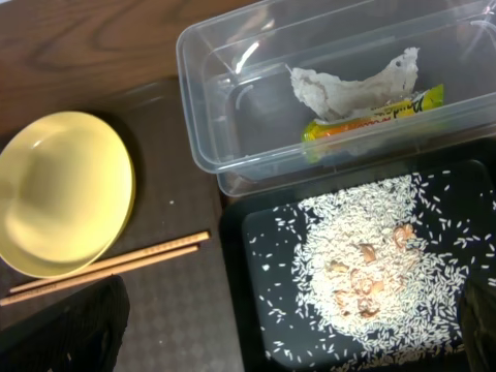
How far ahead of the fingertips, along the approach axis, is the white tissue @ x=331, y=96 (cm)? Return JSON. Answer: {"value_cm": 26.6}
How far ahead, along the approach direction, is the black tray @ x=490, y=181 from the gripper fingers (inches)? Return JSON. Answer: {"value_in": 8.7}
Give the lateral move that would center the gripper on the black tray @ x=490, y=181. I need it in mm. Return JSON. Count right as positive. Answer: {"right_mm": 192}
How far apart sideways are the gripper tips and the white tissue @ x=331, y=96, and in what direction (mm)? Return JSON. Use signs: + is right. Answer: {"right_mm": 40}
